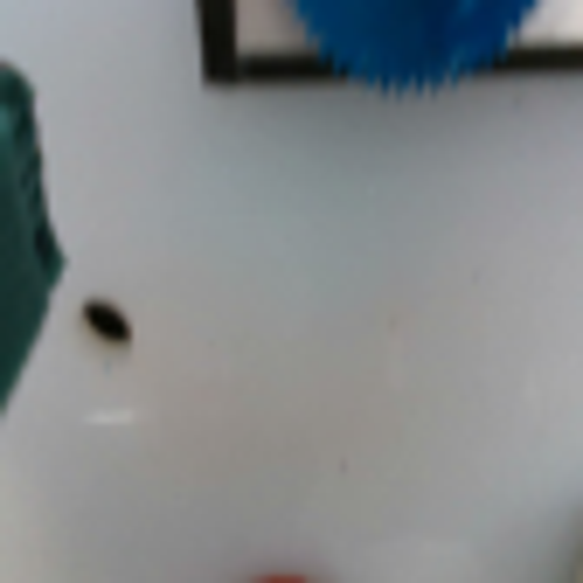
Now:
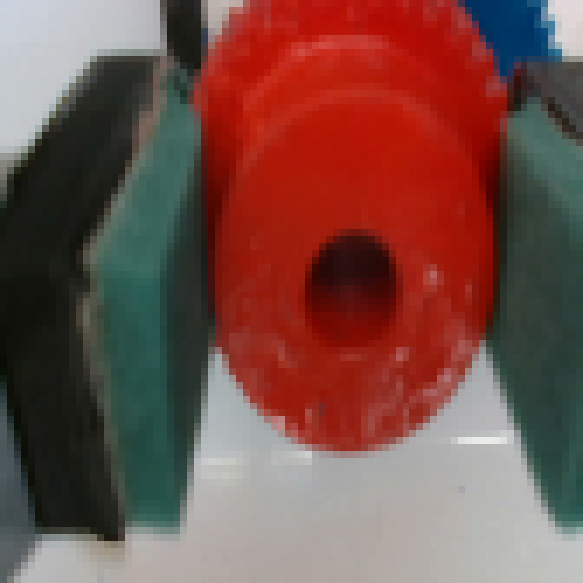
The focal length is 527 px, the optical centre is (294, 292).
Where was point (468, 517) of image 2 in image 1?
out of view
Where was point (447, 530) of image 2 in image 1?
out of view
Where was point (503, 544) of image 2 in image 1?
out of view
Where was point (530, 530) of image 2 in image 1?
out of view
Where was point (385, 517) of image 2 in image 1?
out of view
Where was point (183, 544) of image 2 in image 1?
out of view
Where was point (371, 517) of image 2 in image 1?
out of view
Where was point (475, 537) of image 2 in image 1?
out of view
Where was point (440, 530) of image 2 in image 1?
out of view
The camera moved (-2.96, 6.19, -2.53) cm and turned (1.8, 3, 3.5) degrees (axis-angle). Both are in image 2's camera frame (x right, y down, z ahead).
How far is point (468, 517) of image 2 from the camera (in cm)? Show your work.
Same point in image 1: out of view, so can't triangulate
Depth by eye ≈ 32.6 cm
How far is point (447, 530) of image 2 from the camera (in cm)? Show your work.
Same point in image 1: out of view, so can't triangulate
Depth by eye ≈ 32.7 cm
